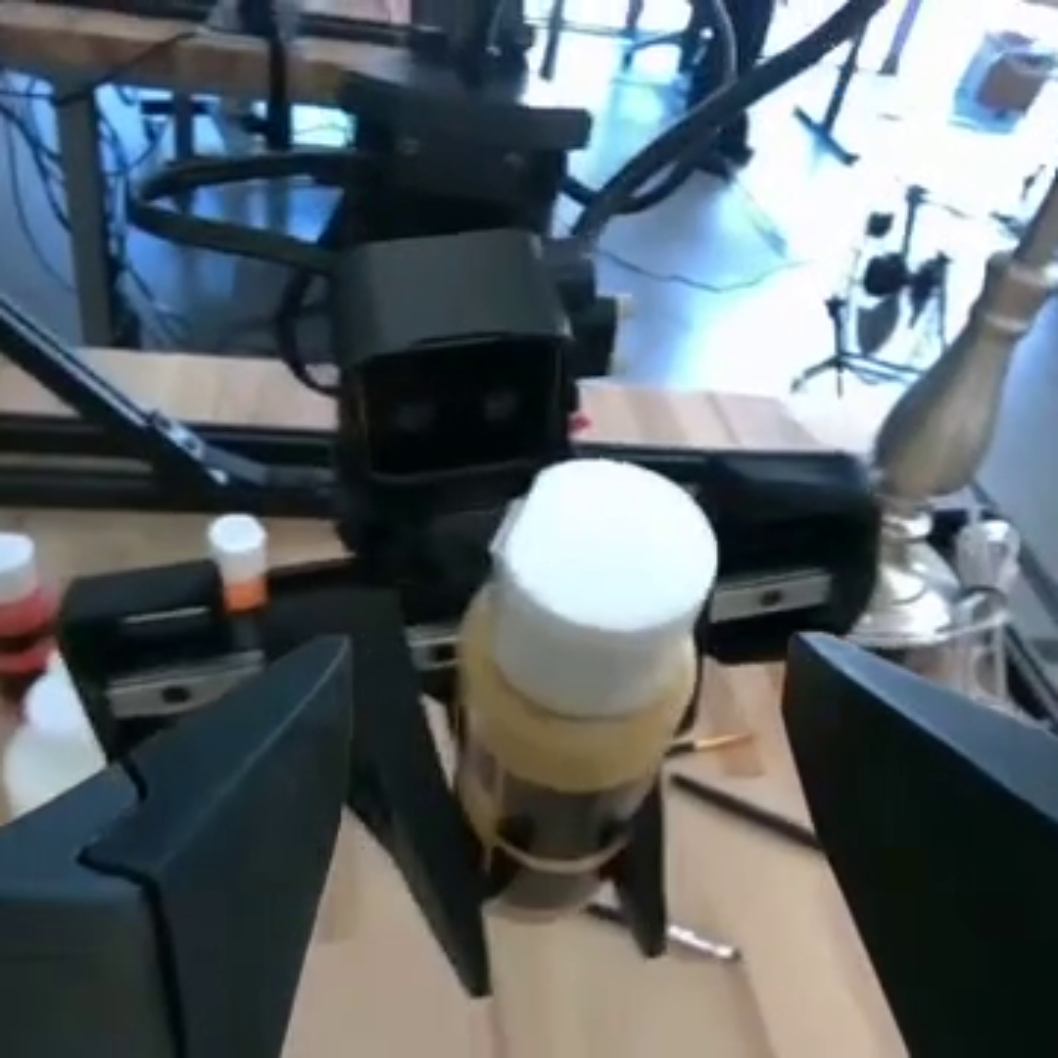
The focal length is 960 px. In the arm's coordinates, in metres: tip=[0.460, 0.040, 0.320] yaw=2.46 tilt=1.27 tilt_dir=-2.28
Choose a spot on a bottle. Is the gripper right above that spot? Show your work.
Bottle: pixel (577, 662)
Going straight down, the gripper lands at: (593, 682)
Gap right in the image ≈ -0.002 m
Gap up in the image ≈ 0.004 m
Image right, in the arm's axes = (cos(yaw), sin(yaw)) = (cos(2.46), sin(2.46)) = (-0.777, 0.630)
Image up, in the arm's axes = (-sin(yaw), cos(yaw)) = (-0.630, -0.777)
Move = gap right * image right + gap up * image up = -0.002 * (-0.777, 0.630) + 0.004 * (-0.630, -0.777) = (-0.001, -0.004) m
New position = tip + move = (0.460, 0.040) + (-0.001, -0.004) = (0.459, 0.036) m
Length of the move = sqrt((-0.001)^2 + (-0.004)^2) = 0.004 m
Lined up (within 0.02 m)? 0.004 < 0.02, so yes
